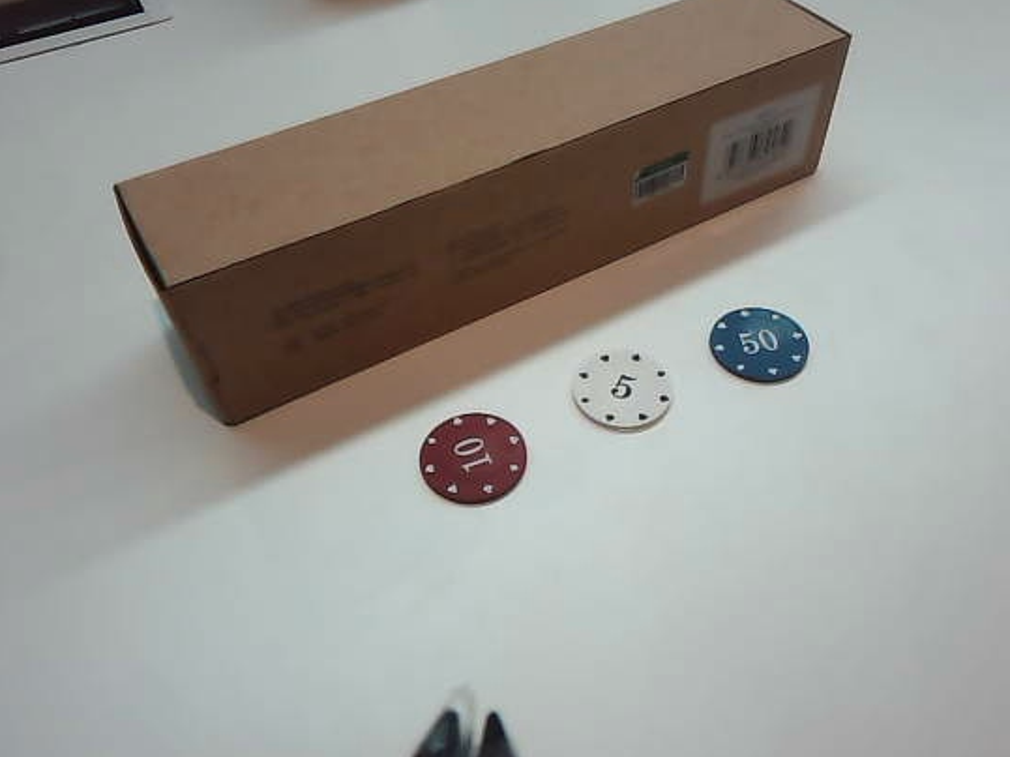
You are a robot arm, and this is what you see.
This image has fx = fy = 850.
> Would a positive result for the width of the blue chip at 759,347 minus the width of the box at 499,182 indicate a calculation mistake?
Yes.
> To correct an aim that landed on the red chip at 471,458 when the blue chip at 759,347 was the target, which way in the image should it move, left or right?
Right.
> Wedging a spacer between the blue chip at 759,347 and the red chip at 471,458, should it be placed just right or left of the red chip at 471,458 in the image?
Right.
